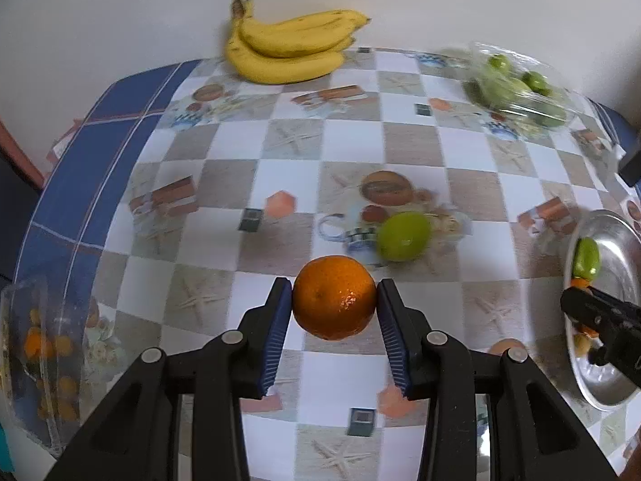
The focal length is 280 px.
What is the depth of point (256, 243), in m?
0.24
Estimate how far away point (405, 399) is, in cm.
17.2
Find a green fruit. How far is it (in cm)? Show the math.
Position in the image: (405, 235)
Edge pixels: (404, 212), (404, 261)
Apparent span = 261 - 212 = 49 px
True span ≈ 3.8 cm
Depth = focal length · true span / apparent span = 280 · 3.8 / 49 = 21.7 cm
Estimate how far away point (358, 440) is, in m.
0.16
